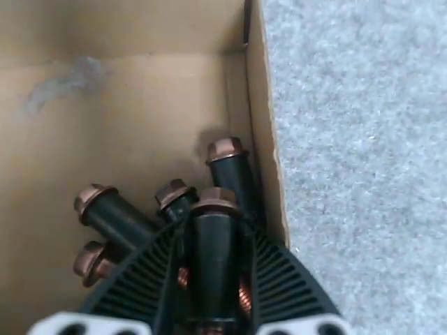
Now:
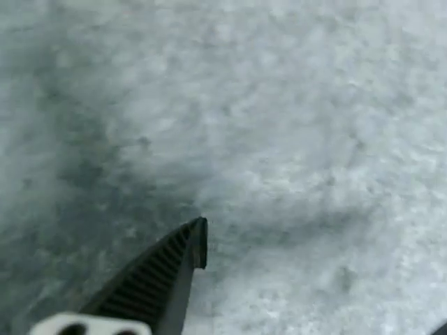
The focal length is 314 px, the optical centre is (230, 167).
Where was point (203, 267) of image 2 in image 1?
on the gripper
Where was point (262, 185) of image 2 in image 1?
out of view
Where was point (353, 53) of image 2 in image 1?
out of view
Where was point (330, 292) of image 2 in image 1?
out of view
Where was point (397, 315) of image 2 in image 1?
out of view
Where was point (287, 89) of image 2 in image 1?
out of view
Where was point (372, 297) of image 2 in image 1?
out of view
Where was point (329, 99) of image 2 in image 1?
out of view
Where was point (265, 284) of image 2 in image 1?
out of view
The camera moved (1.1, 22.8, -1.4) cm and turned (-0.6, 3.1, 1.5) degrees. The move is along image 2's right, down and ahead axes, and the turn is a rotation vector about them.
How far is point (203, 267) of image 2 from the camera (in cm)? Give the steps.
Same point in image 1: it moves with the camera, so can't triangulate
Depth by eye ≈ 11.5 cm
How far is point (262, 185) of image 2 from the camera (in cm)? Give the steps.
Same point in image 1: out of view, so can't triangulate
Depth by eye ≈ 13.3 cm
